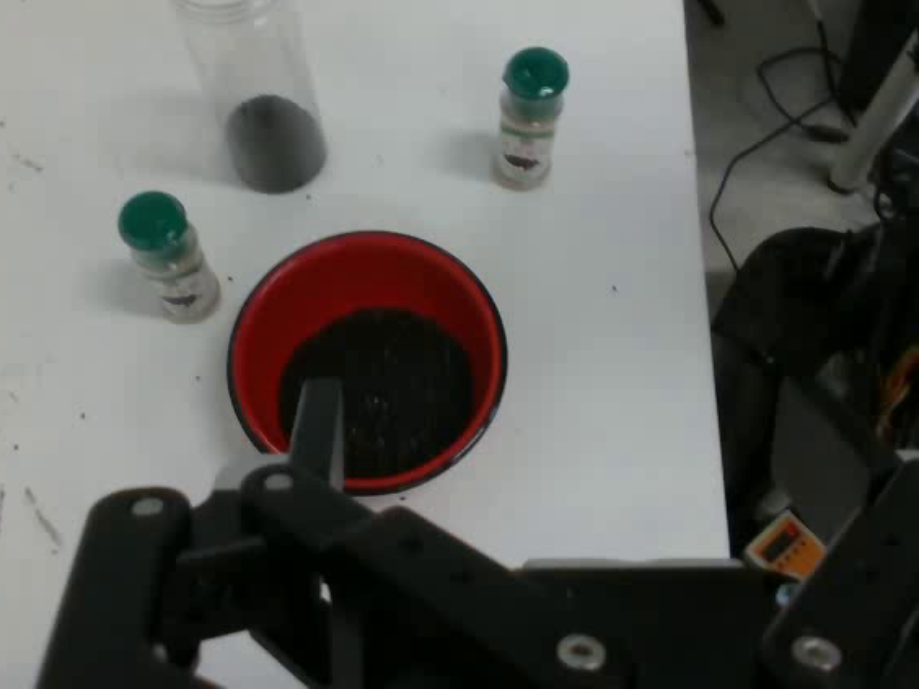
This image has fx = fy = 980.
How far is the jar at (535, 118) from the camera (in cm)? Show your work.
Actual size ≈ 3.3 cm
Opposite edges: (501, 114), (556, 121)
Size in pixels = √((556 - 501)² + (121 - 114)²) = 55 px
Depth = focal length × actual size / size in pixels = 980 × 3.3 / 55 = 58.8 cm
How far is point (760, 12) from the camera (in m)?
1.352
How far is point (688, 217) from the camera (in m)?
0.629
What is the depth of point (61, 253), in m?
0.650
